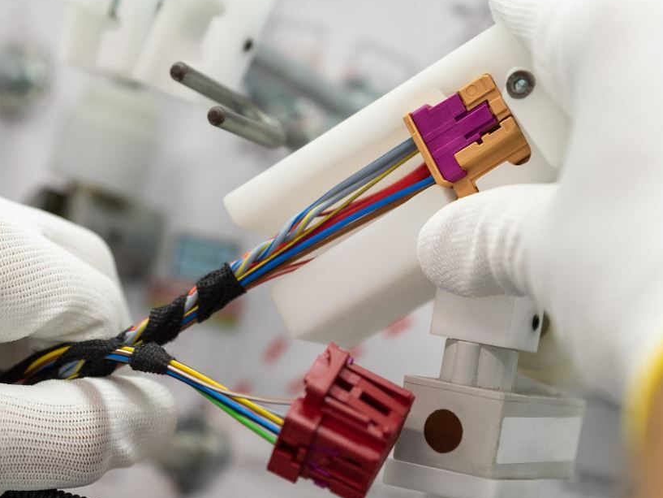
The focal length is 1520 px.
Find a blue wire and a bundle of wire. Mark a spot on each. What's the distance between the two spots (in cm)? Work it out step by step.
Blue wire: at (337, 227), depth ≈ 40.1 cm
Bundle of wire: at (258, 271), depth ≈ 40.1 cm
Offset in the image plane ≈ 2.4 cm
Depth offset = 40.1 - 40.1 = 0.0 cm
Total distance = √(offset in the image plane² + depth offset²) = √(2.4² + 0.0²) = 2.4 cm
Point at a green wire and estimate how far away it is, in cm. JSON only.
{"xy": [226, 409], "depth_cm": 38.8}
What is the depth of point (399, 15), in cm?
58.5
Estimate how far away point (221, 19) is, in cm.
44.8
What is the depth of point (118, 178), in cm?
54.8
